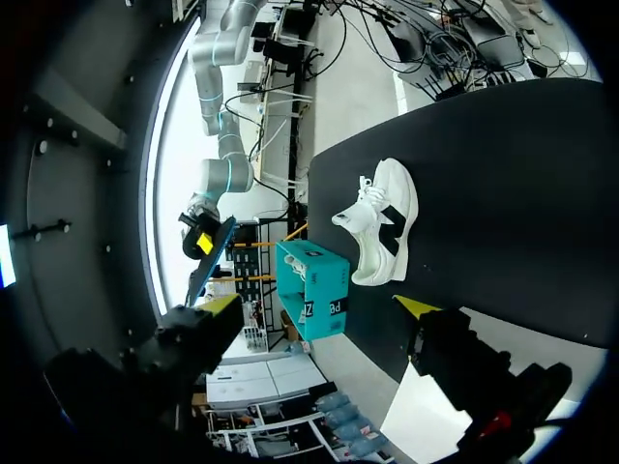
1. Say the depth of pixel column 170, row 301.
It's about 2.867 meters away.
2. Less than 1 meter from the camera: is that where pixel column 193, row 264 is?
No.
